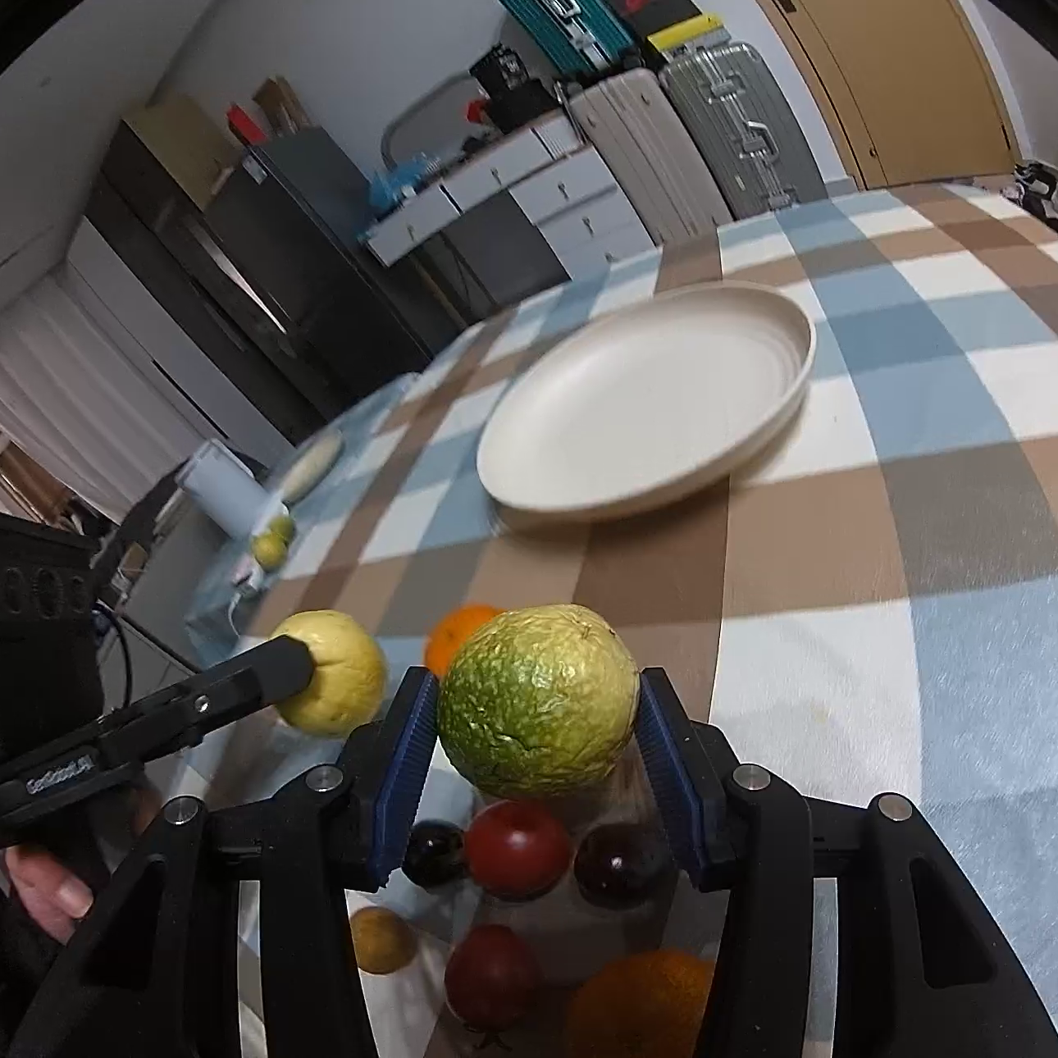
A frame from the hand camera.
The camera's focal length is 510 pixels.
Q1. Going by the picture alone, is the plate at <677, 385> up or down from the yellow fruit at <345, 689>? One word.
A1. up

Q2. The greener fruit at <536, 696> is the destination. Which way should the yellow fruit at <345, 689> be pushed: left or right?
A2. right

Q3. Does the width of the greener fruit at <536, 696> fall short of 0.74 in?
A3. no

Q4. Does the yellow fruit at <345, 689> have to move farther from or closer to the camera to get to the greener fruit at <536, 696>?
A4. closer

